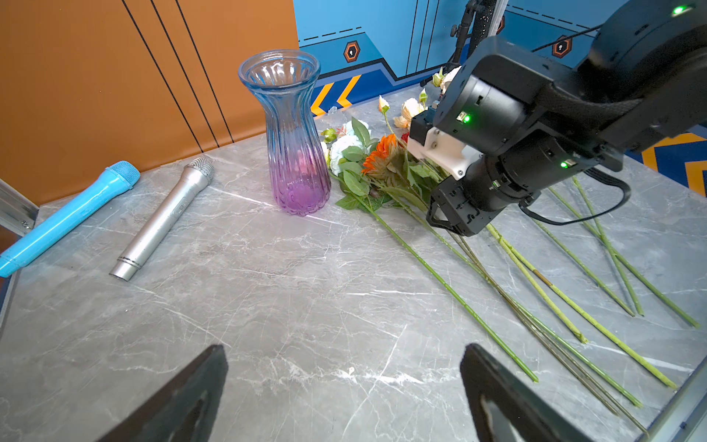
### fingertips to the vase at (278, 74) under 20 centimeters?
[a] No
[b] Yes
[a]

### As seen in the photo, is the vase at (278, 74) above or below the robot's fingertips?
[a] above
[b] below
[a]

